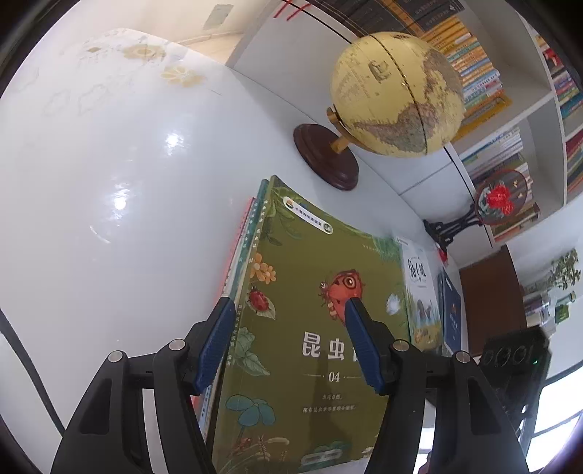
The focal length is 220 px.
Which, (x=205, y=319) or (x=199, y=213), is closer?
(x=205, y=319)

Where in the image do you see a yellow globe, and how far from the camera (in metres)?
(397, 91), 0.168 metres

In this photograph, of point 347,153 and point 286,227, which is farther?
point 347,153

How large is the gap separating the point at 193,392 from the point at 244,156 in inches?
9.04

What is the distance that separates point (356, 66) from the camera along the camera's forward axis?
0.593 feet

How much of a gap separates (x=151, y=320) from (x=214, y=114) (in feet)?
0.779

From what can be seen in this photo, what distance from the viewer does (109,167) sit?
0.137 metres

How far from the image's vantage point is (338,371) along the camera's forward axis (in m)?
0.135

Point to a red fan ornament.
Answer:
[499,197]

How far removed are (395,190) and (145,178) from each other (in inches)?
20.26

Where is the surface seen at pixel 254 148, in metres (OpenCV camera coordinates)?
(-0.042, -0.111, 0.250)

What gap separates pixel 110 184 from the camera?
0.441ft

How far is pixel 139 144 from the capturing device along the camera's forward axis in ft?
0.529

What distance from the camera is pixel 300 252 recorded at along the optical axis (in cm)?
15.7

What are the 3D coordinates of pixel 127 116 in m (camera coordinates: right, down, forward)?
(-0.168, -0.129, 0.160)

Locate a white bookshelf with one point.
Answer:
[510, 109]

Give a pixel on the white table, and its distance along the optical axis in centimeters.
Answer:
[109, 182], 13.4 centimeters

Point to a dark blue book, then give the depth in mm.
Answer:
[452,314], 441 mm

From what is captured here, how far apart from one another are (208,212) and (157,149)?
0.084m

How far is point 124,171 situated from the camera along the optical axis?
0.145 m

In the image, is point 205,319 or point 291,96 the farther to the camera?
point 291,96

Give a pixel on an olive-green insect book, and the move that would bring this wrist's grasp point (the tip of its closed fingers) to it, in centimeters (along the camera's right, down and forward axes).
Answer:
(302, 328), offset (0.9, 2.0, 0.4)

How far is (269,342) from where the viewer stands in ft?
0.388
